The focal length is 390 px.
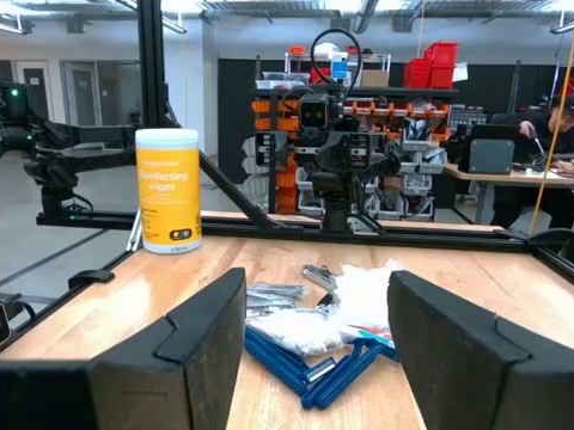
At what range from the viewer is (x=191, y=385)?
61mm

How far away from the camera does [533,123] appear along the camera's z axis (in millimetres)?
2339

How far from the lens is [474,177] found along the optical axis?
2.169 m

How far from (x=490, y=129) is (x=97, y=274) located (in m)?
2.223

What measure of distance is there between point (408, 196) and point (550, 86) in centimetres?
357.8

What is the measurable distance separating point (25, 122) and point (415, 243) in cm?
81.5

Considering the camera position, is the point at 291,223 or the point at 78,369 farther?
the point at 291,223

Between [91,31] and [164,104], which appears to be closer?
[164,104]

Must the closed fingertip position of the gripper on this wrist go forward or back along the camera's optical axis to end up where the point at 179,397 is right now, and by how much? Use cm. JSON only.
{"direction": "back", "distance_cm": 5.4}

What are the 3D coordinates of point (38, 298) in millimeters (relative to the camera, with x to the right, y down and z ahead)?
(-1472, 493, 2236)

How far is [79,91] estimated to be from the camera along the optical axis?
17.924ft

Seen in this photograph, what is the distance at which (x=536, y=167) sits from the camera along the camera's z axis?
2.292 m

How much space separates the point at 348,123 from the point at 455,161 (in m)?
1.967

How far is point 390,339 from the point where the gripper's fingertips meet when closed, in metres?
0.377

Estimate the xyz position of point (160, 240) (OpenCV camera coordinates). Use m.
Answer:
(-0.223, 0.045, 0.677)

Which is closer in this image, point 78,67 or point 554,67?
point 554,67

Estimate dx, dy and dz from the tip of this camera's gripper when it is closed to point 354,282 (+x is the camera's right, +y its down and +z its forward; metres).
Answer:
(0.095, 0.084, 0.482)

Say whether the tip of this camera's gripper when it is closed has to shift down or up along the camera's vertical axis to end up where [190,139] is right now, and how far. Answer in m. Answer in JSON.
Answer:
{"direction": "up", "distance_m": 0.150}

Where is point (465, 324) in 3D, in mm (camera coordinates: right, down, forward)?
(33, 20, 71)

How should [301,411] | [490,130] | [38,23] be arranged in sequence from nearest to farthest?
[301,411] < [490,130] < [38,23]

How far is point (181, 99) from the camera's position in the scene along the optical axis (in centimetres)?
542.6

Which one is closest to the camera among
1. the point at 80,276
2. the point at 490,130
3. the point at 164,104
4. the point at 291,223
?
the point at 80,276

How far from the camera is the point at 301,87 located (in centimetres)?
266.4

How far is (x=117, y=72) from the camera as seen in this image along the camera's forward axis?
214.04 inches

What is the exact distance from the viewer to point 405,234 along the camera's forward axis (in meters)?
0.779

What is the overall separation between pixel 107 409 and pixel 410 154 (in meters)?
2.393

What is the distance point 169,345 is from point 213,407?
0.066ft
